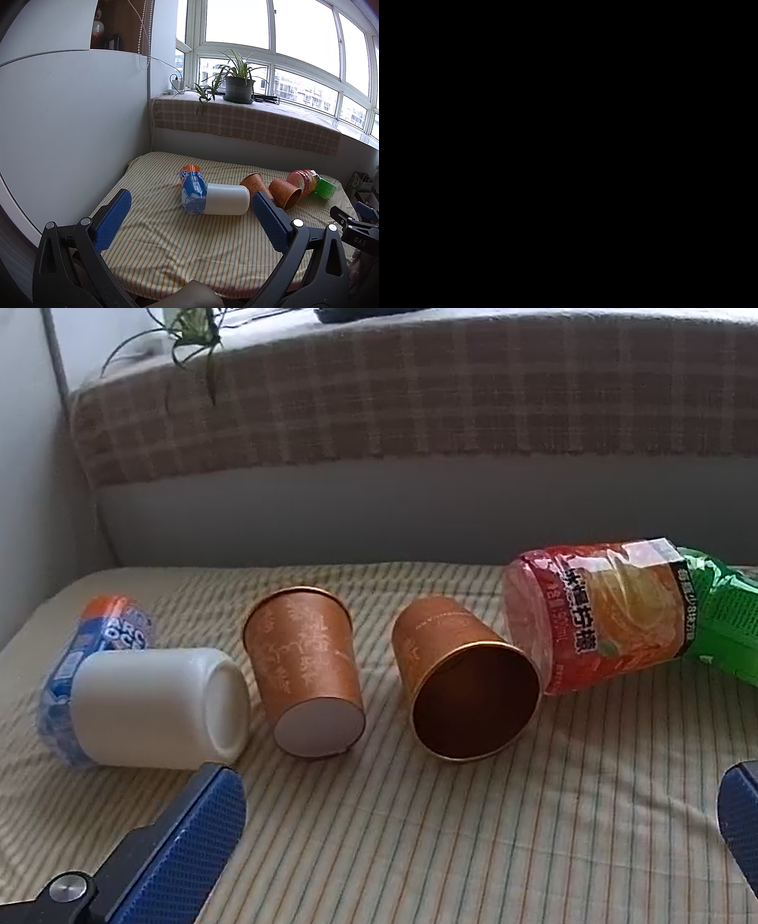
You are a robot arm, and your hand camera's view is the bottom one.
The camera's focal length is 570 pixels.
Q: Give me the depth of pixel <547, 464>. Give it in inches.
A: It's 19.5in away.
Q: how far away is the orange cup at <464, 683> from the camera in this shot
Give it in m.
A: Around 0.324m.
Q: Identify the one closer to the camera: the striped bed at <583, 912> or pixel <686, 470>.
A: The striped bed at <583, 912>, by the look of it.
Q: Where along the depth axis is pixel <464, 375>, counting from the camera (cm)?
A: The depth is 47.3cm.
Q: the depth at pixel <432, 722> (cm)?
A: It's roughly 31.1cm from the lens.
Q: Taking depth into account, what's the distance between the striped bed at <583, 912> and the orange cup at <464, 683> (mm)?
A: 149mm or so.
